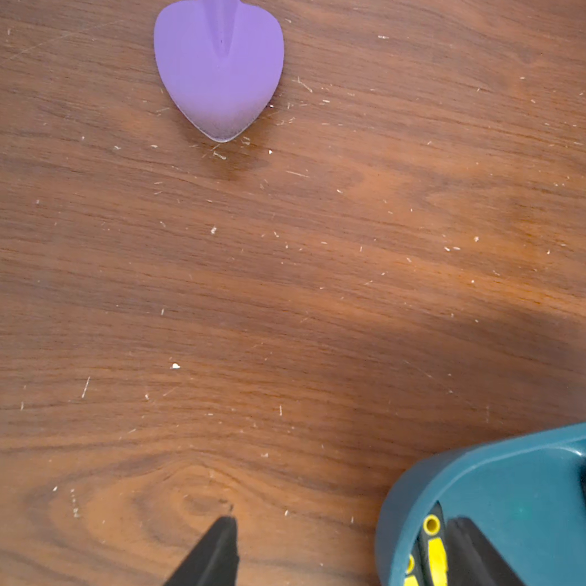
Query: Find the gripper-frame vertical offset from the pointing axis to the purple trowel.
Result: 11.1 cm up
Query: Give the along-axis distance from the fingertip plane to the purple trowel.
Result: 19.3 cm
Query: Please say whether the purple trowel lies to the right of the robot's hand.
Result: no
